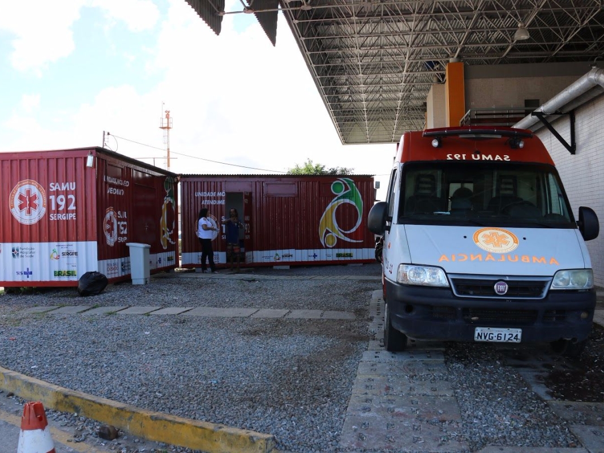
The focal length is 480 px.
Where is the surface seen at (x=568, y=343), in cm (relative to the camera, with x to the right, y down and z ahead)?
(286, 126, 515)

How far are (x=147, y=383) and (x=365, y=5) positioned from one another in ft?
49.1

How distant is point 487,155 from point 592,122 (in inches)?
218

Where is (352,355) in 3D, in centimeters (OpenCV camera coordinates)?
(58, 148, 554)

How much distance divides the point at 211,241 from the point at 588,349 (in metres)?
11.2

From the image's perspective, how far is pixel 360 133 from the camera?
36.9 m

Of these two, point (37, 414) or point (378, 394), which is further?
point (378, 394)

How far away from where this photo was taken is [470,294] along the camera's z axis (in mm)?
4334

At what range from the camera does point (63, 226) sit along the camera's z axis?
10.8 metres

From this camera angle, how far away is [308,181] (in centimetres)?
1625

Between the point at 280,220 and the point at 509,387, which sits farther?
the point at 280,220

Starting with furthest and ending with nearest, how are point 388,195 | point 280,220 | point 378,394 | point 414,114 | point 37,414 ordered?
point 414,114
point 280,220
point 388,195
point 378,394
point 37,414

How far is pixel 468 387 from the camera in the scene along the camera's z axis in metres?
4.45

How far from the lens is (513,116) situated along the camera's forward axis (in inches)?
743

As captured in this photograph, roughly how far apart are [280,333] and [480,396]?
3.18 m

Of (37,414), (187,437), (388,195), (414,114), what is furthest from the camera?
(414,114)

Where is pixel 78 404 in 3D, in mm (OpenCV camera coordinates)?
(-1924, 1537, 4209)

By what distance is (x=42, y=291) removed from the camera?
1126 cm

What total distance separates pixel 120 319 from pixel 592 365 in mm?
6691

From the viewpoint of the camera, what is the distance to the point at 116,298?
1004 cm

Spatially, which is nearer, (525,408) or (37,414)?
(37,414)

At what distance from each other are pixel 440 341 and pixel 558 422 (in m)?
2.31

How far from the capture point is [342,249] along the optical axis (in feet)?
54.3
